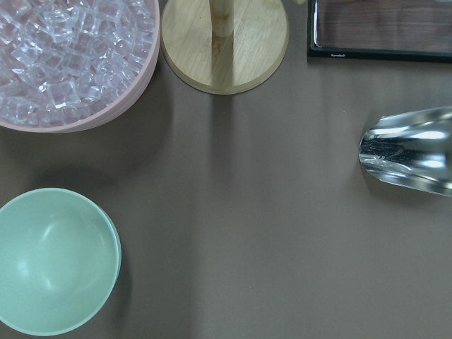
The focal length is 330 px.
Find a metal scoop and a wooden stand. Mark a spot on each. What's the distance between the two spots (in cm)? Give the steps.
Metal scoop: at (409, 152), depth ≈ 34.8 cm
Wooden stand: at (224, 43), depth ≈ 37.6 cm
Offset across the image ≈ 23.4 cm
Depth offset = 37.6 - 34.8 = 2.8 cm
Straight-line distance = √(offset across the image² + depth offset²) = √(23.4² + 2.8²) = 23.6 cm
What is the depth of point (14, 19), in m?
0.34
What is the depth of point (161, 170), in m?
0.37
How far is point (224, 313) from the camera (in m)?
0.35
